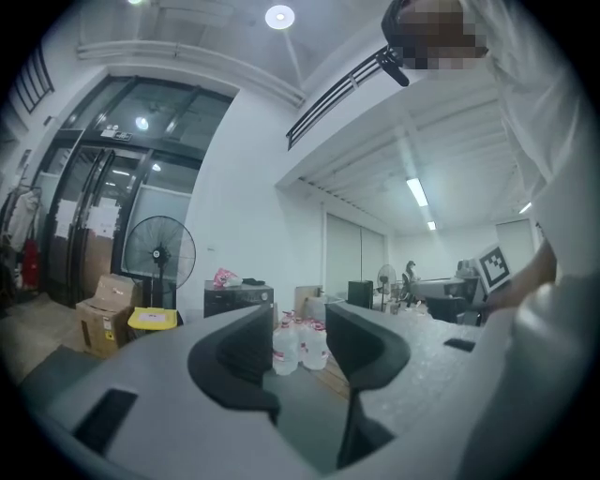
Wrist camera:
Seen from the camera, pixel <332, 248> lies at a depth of 314.4 centimetres.
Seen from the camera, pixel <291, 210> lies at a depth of 243.5 centimetres.
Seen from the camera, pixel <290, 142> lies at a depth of 250.1 centimetres.
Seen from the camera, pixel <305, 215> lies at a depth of 261.5 centimetres.
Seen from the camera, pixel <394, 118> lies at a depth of 101.4 centimetres.
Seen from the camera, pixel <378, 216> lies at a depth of 395.3 centimetres.
